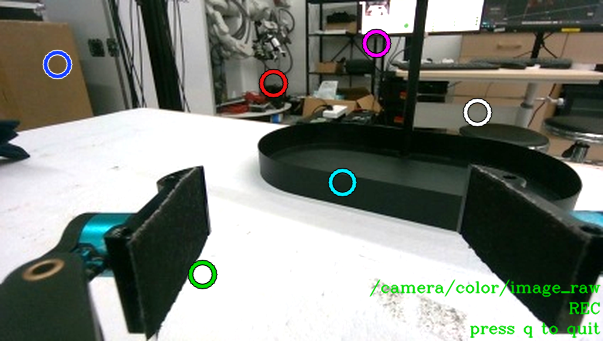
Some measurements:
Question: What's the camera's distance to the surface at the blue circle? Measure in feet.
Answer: 5.3ft.

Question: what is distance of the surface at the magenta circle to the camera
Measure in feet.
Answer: 9.8ft.

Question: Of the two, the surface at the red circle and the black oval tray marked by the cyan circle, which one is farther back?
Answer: The surface at the red circle.

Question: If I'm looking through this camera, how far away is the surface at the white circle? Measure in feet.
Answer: 5.7ft.

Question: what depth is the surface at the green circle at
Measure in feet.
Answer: 0.6ft.

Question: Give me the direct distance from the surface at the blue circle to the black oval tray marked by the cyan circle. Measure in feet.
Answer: 6.5ft.

